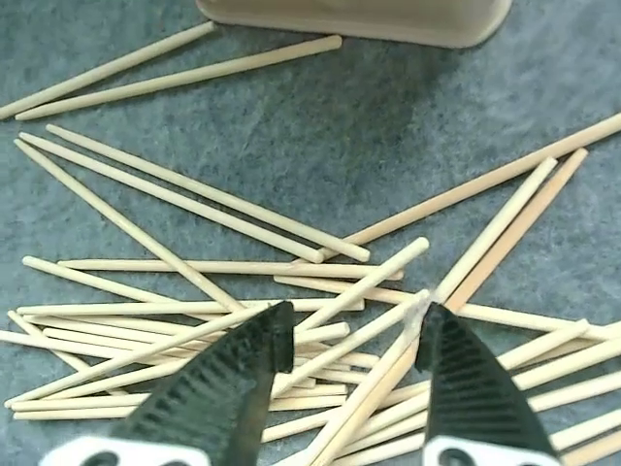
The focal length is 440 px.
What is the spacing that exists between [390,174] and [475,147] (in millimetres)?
36

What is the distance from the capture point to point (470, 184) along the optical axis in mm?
175

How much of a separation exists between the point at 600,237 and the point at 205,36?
19.7 cm

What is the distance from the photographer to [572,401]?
16.6 centimetres

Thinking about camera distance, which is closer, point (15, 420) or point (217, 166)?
point (217, 166)

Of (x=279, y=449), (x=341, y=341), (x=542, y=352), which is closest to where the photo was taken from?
(x=542, y=352)

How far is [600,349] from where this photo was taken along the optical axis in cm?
16.0

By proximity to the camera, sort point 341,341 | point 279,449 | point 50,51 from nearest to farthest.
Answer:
point 341,341 < point 279,449 < point 50,51

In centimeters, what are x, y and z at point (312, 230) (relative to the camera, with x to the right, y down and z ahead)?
(-0.4, -0.1, 19.5)

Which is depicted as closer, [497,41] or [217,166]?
[497,41]

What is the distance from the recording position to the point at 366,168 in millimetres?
192

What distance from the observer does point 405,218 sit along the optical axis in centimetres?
18.4

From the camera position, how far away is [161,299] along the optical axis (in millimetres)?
222

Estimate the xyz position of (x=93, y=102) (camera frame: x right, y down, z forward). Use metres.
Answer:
(-0.122, -0.070, 0.234)

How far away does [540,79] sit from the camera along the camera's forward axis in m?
0.170

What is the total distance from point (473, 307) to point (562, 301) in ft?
0.108

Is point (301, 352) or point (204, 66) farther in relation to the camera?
point (204, 66)

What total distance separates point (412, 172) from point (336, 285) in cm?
5.9

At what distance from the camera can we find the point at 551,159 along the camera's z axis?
0.533 feet

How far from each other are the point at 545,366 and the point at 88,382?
0.226m

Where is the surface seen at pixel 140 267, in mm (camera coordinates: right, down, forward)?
(-93, 17, 225)

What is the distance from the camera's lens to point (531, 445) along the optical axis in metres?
0.076

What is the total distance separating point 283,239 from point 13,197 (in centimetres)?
17.6
